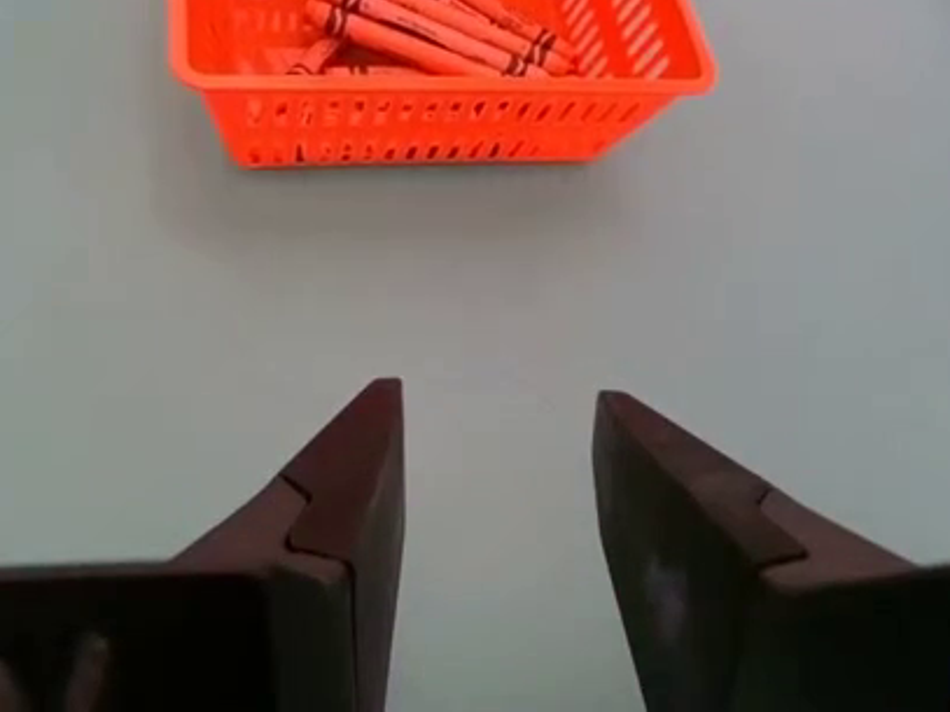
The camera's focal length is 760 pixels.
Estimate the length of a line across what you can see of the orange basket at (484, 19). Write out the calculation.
True span ~ 14.9 cm
Opposite edges: (169, 19), (694, 19)
Span in pixels = 694 - 169 = 525 px
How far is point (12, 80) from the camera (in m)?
0.234
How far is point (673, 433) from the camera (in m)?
0.088
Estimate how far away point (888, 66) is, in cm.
31.8
